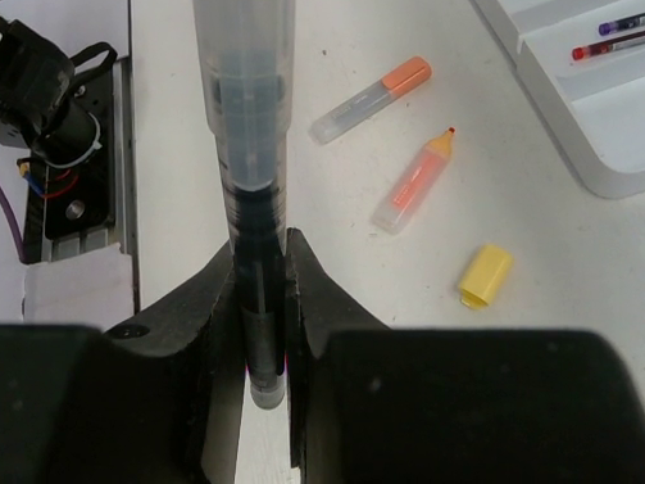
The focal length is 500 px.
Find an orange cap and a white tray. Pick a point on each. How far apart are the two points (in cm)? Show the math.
Orange cap: at (414, 72), depth ≈ 44.0 cm
White tray: at (622, 112), depth ≈ 39.0 cm
Gap across the image ≈ 15.7 cm
Depth gap = 44.0 − 39.0 = 5.0 cm
Distance = √(gap across the image² + depth gap²) = √(15.7² + 5.0²) = 16.5 cm
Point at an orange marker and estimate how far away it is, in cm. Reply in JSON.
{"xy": [409, 191], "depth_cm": 39.6}
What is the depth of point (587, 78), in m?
0.389
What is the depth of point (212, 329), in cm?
7.7
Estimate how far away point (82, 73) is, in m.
0.561
